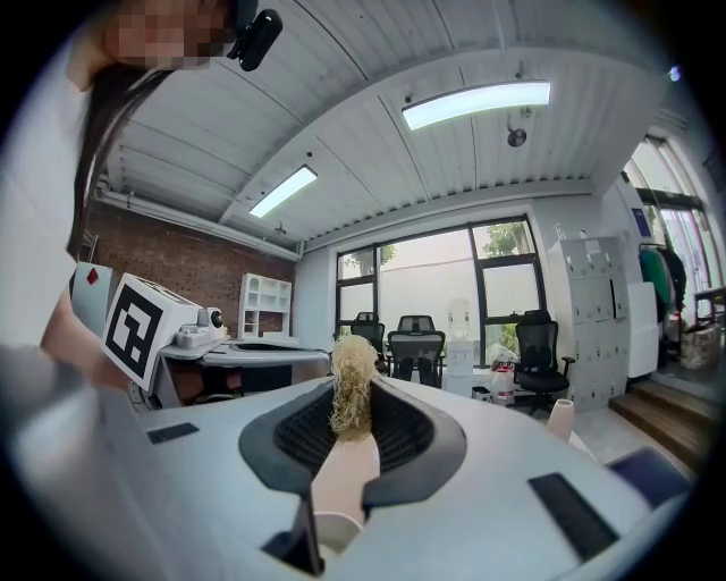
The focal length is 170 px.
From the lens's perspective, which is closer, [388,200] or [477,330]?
[477,330]

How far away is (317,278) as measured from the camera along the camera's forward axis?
347.2 cm

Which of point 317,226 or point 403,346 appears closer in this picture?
point 403,346

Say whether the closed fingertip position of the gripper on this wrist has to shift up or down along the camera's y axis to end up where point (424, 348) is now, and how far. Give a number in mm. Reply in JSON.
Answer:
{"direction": "down", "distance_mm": 449}

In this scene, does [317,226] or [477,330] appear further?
[317,226]

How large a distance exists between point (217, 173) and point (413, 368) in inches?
126.26

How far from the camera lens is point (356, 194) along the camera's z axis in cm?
227.2

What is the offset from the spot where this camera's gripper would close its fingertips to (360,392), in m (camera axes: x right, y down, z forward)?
(0.008, 0.005, -0.014)

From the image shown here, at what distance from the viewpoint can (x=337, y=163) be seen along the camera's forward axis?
5.619ft

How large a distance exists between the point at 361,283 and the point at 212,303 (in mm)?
2655

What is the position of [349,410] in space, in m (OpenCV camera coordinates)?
(-0.005, 0.068, 0.089)

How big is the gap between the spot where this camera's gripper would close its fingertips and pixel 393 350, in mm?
1558

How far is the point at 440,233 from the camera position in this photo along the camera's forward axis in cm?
255.6

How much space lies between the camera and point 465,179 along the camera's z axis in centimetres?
180.4

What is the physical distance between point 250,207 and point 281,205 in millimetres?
515

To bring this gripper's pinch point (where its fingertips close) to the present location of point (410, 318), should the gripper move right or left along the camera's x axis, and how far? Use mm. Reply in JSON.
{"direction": "right", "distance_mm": 470}

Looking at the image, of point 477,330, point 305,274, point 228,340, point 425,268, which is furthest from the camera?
point 305,274

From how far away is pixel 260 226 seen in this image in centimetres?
288.6

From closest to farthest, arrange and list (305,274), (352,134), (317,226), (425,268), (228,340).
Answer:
(228,340) → (352,134) → (425,268) → (317,226) → (305,274)

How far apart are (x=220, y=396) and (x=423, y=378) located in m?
1.662

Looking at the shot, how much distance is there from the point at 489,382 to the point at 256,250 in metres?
4.346

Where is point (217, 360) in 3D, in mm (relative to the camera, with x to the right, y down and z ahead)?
(-98, 46, 94)

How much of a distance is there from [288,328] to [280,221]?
211.9 centimetres

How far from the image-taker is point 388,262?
303.4 centimetres

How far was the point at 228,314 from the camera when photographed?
253.0 cm

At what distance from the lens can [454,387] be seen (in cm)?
169.1

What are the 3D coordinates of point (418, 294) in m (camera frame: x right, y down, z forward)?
(0.961, 0.014, 2.664)
